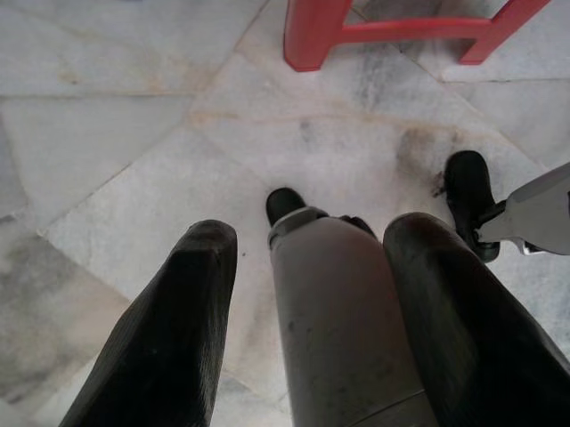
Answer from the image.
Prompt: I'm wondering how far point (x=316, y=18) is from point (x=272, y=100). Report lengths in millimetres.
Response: 185

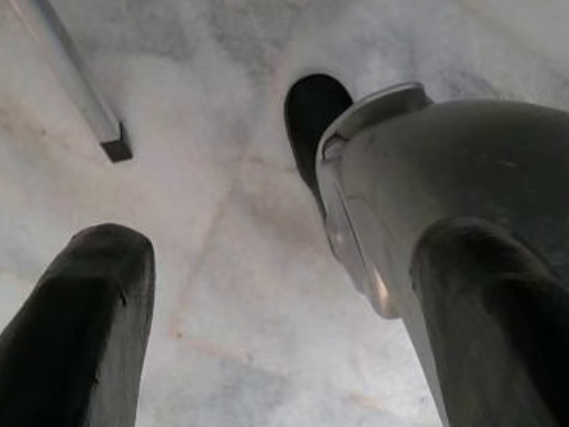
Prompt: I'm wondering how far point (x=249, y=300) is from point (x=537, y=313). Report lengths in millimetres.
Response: 571

